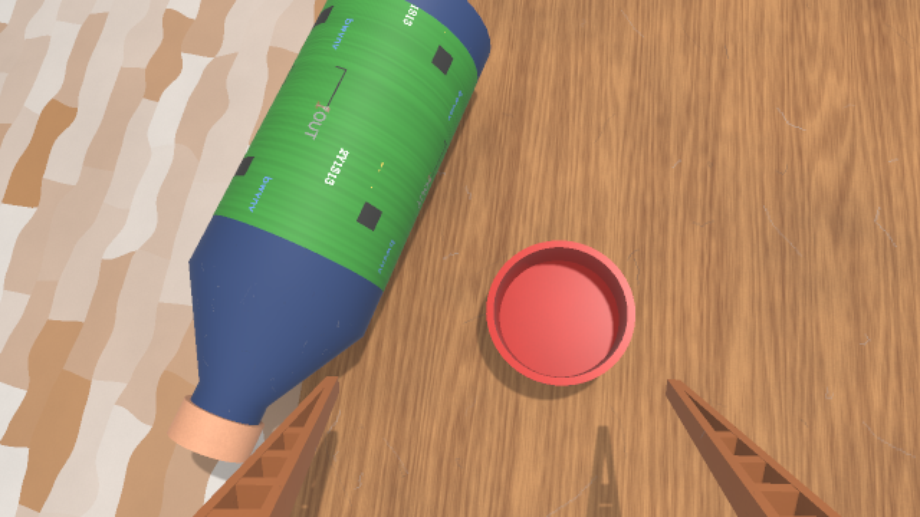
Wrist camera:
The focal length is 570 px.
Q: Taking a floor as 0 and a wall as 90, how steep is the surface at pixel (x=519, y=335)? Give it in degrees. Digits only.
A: 0
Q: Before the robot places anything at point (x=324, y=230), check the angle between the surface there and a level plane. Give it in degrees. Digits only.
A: 33
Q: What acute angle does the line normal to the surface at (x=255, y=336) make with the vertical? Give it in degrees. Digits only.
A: 38
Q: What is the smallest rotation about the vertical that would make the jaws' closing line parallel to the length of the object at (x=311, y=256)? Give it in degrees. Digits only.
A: 68
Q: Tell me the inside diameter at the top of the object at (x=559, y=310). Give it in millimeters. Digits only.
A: 51
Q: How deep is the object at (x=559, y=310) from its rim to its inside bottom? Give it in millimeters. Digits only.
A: 15
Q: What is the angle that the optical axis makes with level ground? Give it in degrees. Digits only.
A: 72
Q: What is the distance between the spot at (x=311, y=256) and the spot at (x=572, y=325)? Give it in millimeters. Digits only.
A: 107
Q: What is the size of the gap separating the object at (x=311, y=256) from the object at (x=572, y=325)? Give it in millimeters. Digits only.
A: 38
